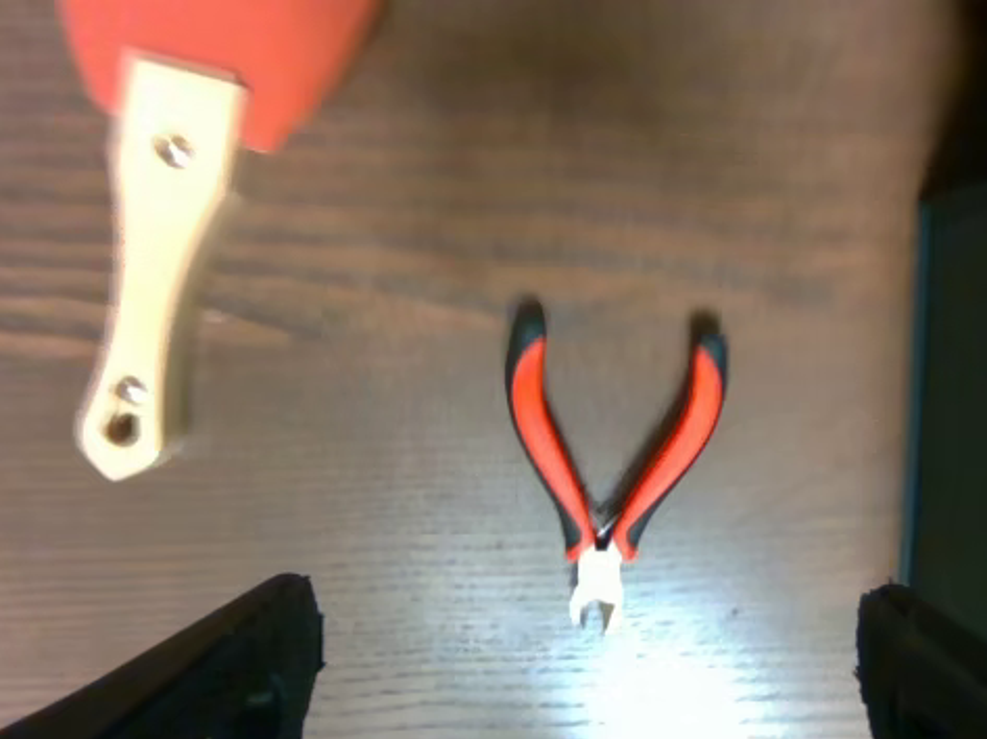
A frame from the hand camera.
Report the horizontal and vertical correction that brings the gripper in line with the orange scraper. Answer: Left by 0.117 m and up by 0.066 m.
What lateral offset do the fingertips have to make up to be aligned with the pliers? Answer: Right by 0.003 m.
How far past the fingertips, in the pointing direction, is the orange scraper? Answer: 0.154 m.
